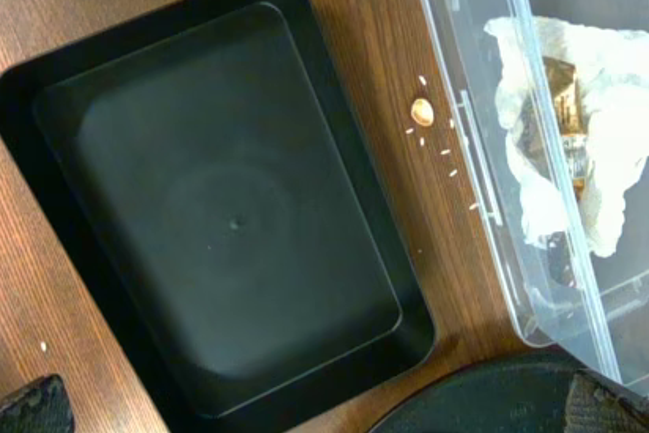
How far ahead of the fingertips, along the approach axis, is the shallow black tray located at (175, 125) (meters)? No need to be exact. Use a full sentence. The along-axis distance from the fingertips to the shallow black tray located at (175, 125) works out to 0.25 meters.
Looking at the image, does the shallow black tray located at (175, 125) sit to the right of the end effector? No
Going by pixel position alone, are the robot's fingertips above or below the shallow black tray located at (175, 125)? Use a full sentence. The robot's fingertips appear below the shallow black tray located at (175, 125) in the picture.
